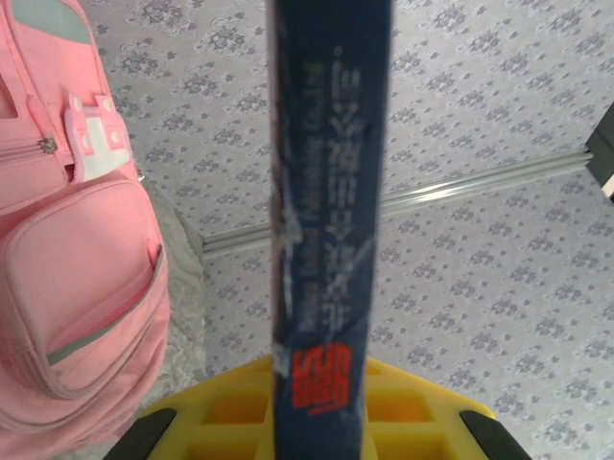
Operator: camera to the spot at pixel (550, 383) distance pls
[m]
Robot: The depth is 0.693 metres.
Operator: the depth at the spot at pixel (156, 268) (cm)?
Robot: Depth: 40.8 centimetres.
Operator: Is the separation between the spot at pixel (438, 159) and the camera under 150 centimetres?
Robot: yes
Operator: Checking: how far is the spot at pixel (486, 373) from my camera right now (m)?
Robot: Maybe 0.720 metres.
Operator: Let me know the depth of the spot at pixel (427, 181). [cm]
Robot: Around 90.4 centimetres.
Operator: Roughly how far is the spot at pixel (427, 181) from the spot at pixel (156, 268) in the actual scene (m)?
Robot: It's about 0.687 metres.
